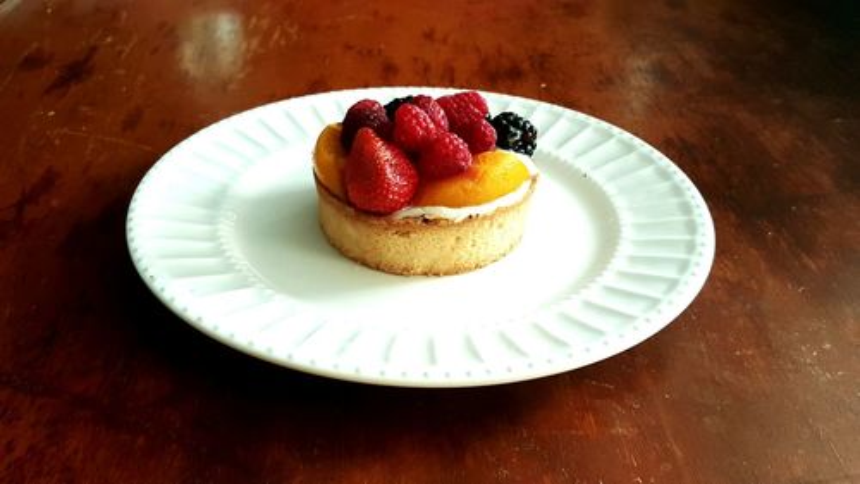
Straight-line distance, the orange peach slice at <475, 183> to the golden brown crust at <422, 238>: 3.1 centimetres.
The orange peach slice at <475, 183> appears at a camera distance of 54.8 centimetres.
Comparing how far the spot at pixel <754, 174> and the fruit tart at <425, 183> are from the camera, the nearer is the fruit tart at <425, 183>.
The camera sees the raspberry at <444, 157> at a depth of 53.4 centimetres.
The camera is separated from the white ceramic plate at <417, 326> by 51.1 centimetres.
The estimated depth of the golden brown crust at <422, 238> from the camera is 55.4 centimetres.
The spot at pixel <104, 355> lies at roughly 49.3 centimetres from the camera.
The camera sees the spot at pixel <685, 205> at a depth of 57.0 centimetres.
